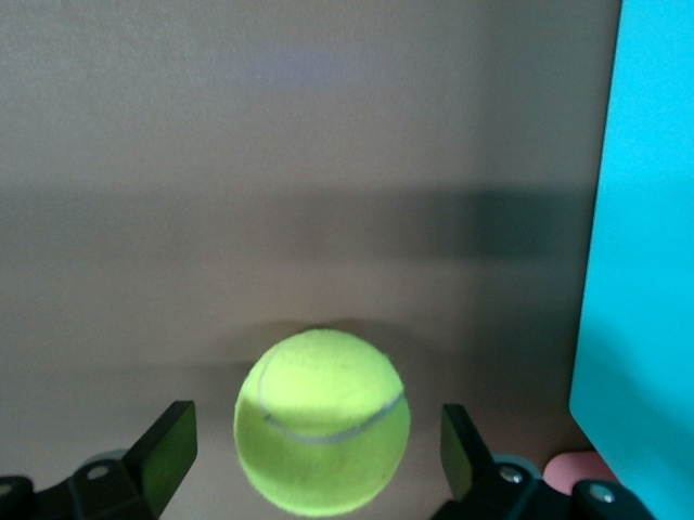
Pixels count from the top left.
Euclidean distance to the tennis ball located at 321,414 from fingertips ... 0.5 inches
